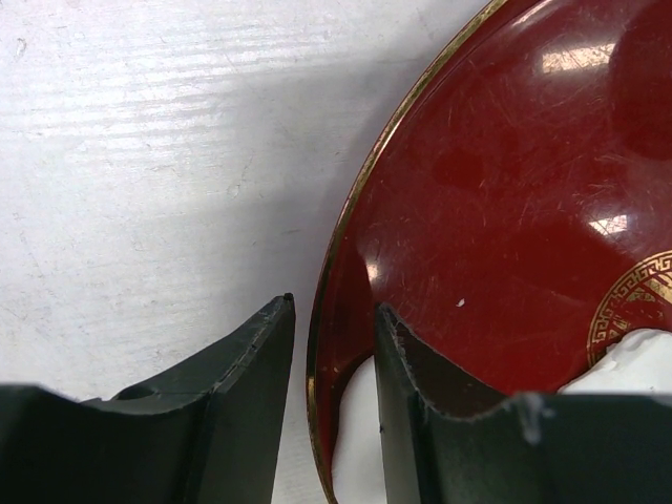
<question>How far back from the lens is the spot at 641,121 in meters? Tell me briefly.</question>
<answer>The spot at 641,121 is at a depth of 0.159 metres.</answer>
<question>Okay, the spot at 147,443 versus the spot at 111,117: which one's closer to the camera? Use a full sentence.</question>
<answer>Comparing the spot at 147,443 and the spot at 111,117, the smaller distance from the camera belongs to the spot at 147,443.</answer>
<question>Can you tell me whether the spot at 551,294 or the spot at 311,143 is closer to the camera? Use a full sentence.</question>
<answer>Of the spot at 551,294 and the spot at 311,143, the lower depth value goes to the spot at 311,143.</answer>
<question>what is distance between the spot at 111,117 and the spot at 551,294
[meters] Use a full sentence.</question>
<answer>A string stretched from the spot at 111,117 to the spot at 551,294 would measure 0.165 metres.</answer>
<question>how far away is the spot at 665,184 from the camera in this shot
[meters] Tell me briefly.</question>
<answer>The depth of the spot at 665,184 is 0.167 metres.</answer>
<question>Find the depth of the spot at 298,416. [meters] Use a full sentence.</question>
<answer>Judging by eye, the spot at 298,416 is 0.178 metres from the camera.</answer>
